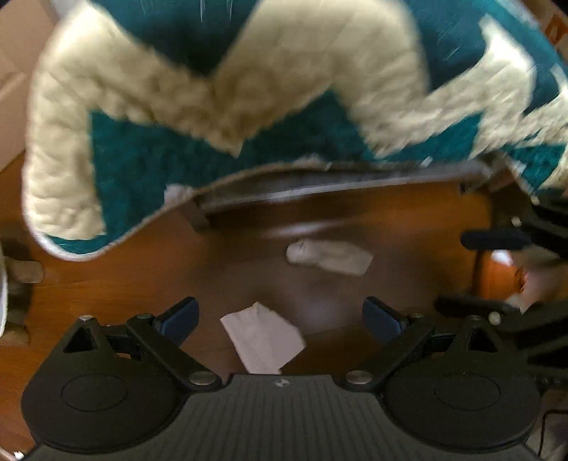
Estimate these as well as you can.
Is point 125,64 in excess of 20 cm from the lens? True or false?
false
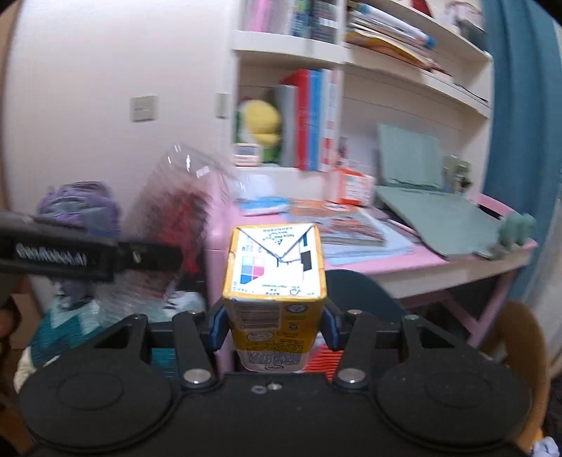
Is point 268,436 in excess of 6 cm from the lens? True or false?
false
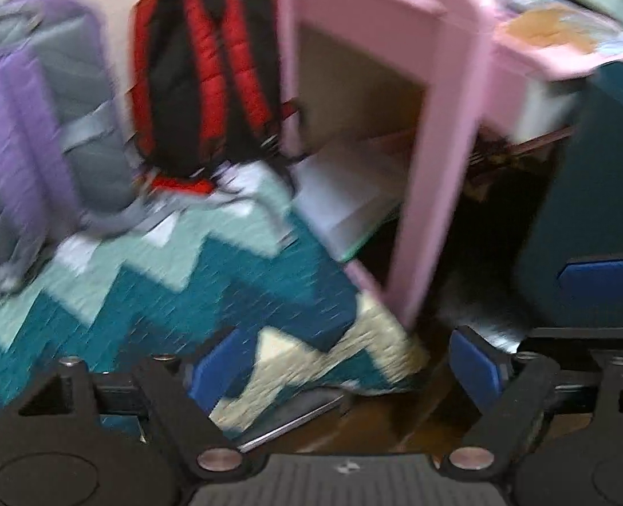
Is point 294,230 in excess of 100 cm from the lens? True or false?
false
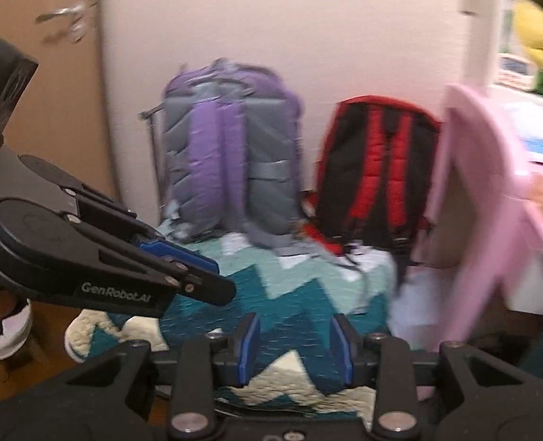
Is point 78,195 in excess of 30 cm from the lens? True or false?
false
